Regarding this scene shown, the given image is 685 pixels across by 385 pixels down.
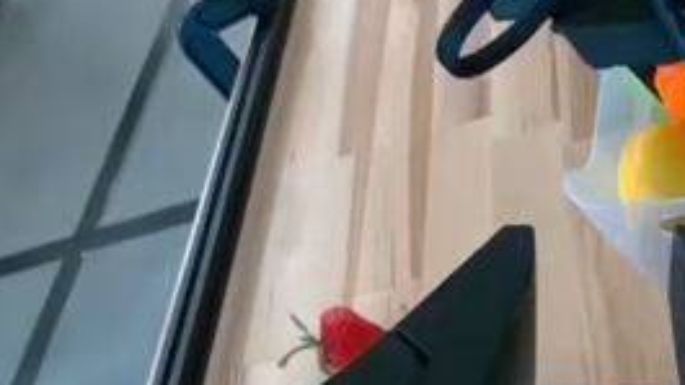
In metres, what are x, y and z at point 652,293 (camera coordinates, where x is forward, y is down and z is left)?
(0.390, 0.050, -0.149)

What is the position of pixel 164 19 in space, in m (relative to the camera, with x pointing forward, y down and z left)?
(2.945, -0.580, 0.572)

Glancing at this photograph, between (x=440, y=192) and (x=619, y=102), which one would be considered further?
(x=440, y=192)

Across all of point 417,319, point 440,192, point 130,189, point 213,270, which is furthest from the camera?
point 130,189

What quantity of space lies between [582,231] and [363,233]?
0.482 ft

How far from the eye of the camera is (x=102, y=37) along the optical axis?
3102mm

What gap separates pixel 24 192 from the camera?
2.693 m

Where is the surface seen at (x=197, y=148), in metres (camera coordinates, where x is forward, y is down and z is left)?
(2.348, -0.120, 0.364)

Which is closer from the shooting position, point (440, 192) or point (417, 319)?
point (417, 319)

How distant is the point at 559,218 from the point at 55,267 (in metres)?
2.078

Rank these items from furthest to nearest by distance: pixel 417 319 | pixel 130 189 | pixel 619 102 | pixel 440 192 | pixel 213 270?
pixel 130 189, pixel 213 270, pixel 440 192, pixel 619 102, pixel 417 319

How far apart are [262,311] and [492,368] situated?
1.563 ft

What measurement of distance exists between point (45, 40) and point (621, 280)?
3.246 m

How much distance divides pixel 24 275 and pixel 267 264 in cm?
200.6

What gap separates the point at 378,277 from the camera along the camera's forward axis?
50.0cm

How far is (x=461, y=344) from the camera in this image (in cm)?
7.3

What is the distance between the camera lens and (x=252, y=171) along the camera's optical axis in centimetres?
63.1

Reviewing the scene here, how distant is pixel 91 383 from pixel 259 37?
4.762 feet

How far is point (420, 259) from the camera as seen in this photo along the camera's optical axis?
490mm

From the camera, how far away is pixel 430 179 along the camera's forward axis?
1.723ft

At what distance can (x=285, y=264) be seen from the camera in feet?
1.813

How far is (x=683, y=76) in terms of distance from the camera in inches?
13.12
